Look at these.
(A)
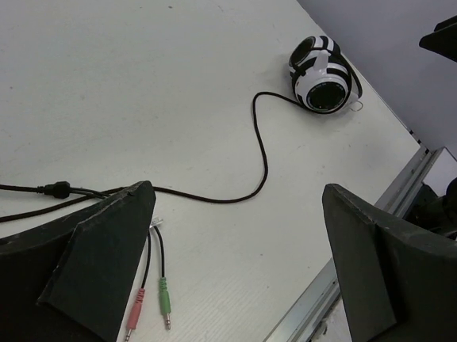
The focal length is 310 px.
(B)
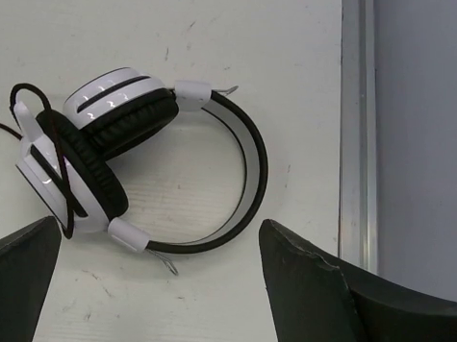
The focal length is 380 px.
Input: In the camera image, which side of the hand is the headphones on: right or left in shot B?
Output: left
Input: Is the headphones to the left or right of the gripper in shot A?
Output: right
